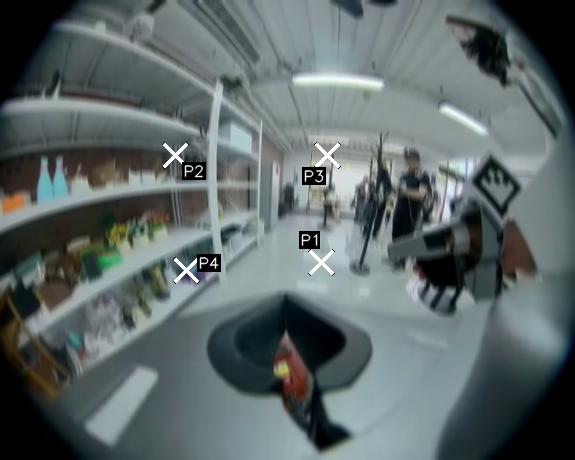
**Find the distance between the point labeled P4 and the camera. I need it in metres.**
About 0.95 meters.

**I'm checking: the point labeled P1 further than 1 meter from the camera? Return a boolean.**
True

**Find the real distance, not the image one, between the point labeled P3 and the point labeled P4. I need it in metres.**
About 5.47 meters.

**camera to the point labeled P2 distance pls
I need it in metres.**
About 1.02 meters.

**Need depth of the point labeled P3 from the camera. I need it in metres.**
About 4.68 meters.

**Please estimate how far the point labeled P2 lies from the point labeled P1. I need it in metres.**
About 2.09 meters.

